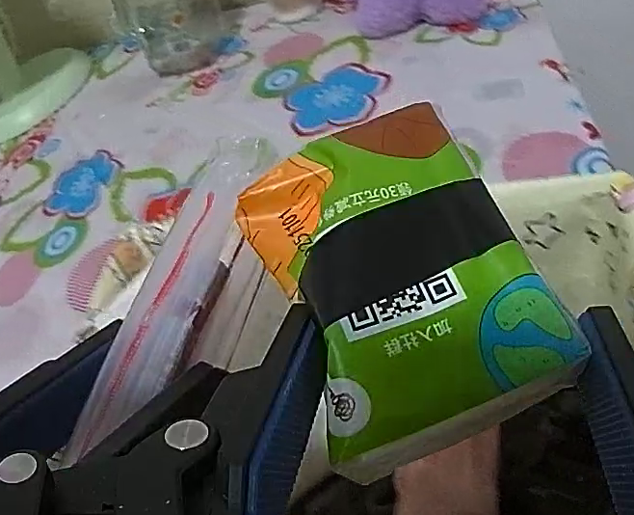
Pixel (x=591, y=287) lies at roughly 212 millimetres from the camera.
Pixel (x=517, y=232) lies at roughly 196 millimetres from the camera.
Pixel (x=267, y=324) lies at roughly 151 millimetres from the camera.
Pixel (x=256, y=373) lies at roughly 102 millimetres from the camera.
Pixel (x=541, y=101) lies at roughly 374 millimetres from the camera.
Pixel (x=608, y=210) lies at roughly 184 millimetres from the camera.
